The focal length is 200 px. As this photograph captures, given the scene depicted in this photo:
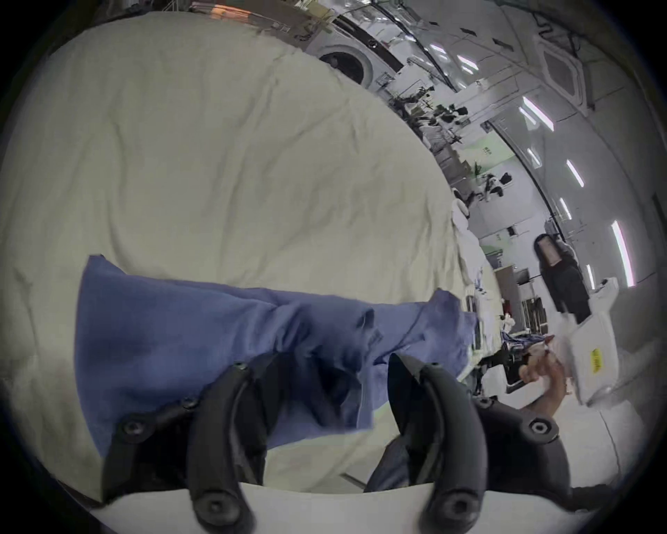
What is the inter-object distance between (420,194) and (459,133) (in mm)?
7153

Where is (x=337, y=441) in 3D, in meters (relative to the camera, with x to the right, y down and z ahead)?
(0.003, 0.165, 0.141)

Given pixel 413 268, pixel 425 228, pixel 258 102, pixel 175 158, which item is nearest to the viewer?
pixel 175 158

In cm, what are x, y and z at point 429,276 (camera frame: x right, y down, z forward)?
(17.9, 1.7, 34.1)

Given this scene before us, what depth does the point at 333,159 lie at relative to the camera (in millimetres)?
251

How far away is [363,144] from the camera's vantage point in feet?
1.092

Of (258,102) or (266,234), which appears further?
(258,102)

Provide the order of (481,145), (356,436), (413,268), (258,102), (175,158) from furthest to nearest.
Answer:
1. (481,145)
2. (413,268)
3. (258,102)
4. (356,436)
5. (175,158)

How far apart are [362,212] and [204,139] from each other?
0.678ft

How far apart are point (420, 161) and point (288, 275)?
0.692 meters

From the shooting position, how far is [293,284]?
0.164 m

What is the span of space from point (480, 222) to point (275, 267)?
16.904 feet

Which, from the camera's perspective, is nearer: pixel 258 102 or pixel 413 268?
pixel 258 102

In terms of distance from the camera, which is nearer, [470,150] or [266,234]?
[266,234]

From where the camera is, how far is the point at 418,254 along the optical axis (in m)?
0.335

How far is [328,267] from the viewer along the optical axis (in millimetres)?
192

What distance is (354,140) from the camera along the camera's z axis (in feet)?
1.023

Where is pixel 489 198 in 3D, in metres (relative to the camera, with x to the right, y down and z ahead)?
(3.045, -1.346, 2.935)

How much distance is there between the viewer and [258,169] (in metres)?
0.167

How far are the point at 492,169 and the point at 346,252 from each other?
5.349m

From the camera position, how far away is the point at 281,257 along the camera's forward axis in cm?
16.3

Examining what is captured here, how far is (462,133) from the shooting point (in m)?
4.646

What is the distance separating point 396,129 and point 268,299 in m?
0.735
